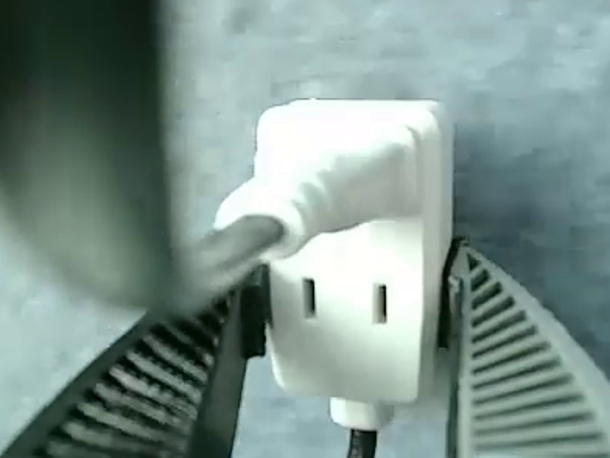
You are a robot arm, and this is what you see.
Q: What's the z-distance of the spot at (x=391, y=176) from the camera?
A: roughly 10.8 cm
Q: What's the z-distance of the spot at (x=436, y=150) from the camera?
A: roughly 11.5 cm
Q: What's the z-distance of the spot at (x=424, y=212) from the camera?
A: roughly 11.3 cm
